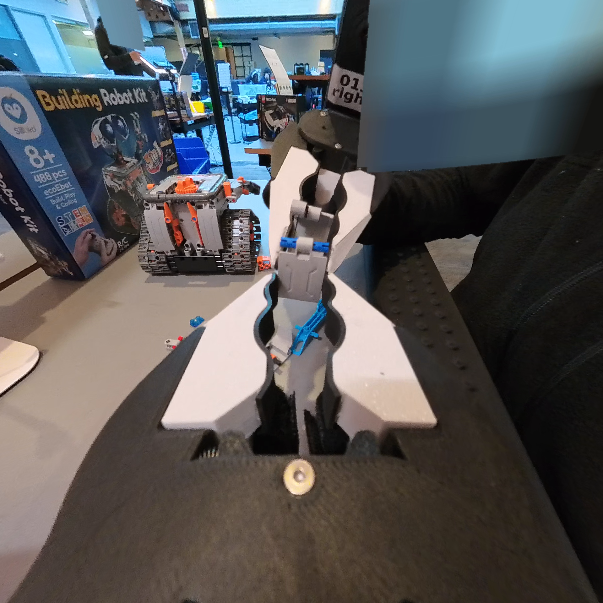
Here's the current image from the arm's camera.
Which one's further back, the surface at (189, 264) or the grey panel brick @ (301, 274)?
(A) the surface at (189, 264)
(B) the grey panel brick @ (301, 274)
A
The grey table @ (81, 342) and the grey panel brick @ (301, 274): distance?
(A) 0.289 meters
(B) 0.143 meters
A
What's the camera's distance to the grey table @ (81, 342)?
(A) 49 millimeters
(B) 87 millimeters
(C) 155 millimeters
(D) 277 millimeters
D
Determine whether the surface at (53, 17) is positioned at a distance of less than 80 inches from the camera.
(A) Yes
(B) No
B
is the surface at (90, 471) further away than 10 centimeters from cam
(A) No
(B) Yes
A
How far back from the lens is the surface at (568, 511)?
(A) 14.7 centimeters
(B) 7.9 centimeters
A
